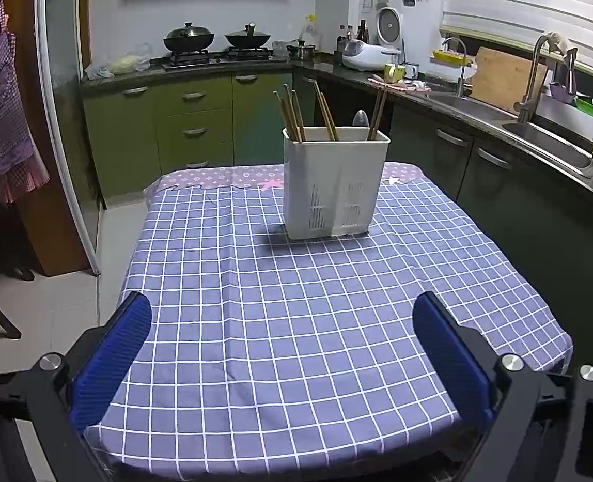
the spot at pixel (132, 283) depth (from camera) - 15.4 inches
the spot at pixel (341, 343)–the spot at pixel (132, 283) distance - 11.1 inches
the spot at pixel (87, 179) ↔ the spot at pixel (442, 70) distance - 81.6 inches
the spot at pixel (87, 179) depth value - 57.0 inches
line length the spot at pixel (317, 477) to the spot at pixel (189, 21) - 95.6 inches
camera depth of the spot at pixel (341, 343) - 13.6 inches
